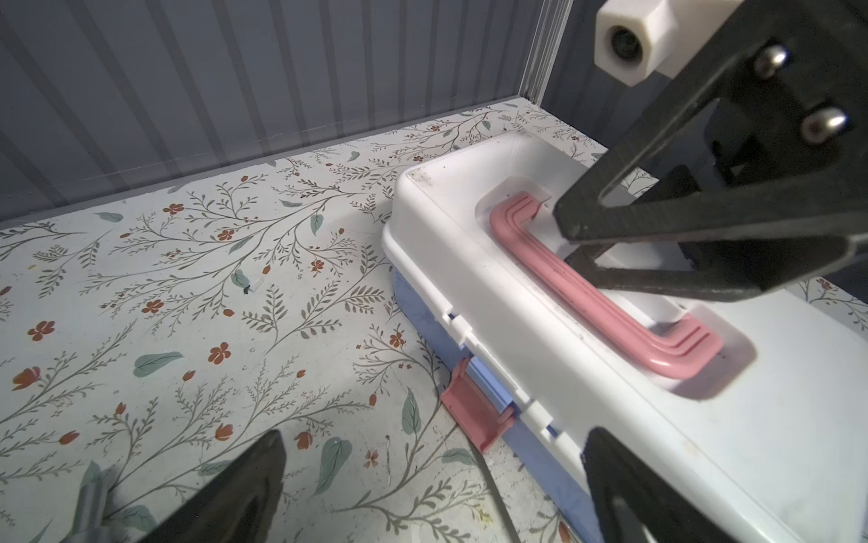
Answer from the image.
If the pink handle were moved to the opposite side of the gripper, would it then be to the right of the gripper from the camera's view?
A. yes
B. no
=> B
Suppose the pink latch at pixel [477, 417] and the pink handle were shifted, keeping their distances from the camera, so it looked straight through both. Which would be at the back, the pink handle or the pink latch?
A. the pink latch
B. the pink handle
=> A
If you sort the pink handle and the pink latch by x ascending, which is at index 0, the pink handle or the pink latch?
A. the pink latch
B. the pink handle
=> A
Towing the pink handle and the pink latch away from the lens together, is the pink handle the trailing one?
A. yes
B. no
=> A
